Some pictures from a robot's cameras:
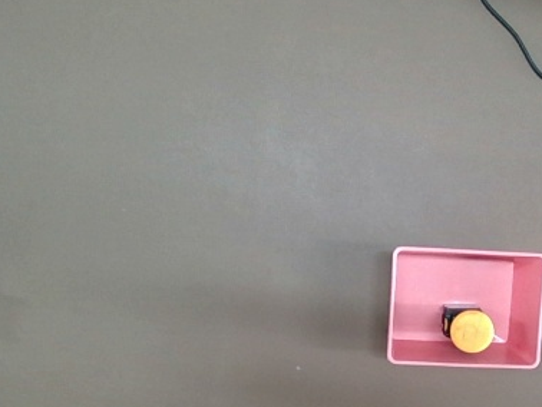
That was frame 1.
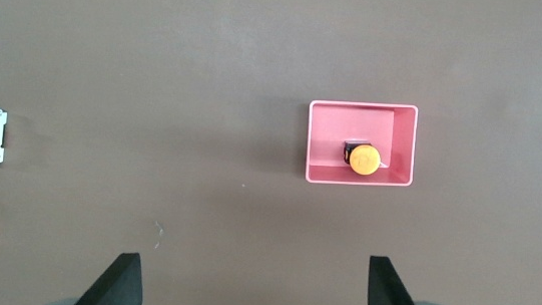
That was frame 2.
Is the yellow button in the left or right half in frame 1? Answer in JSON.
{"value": "right"}

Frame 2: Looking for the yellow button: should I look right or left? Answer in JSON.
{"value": "right"}

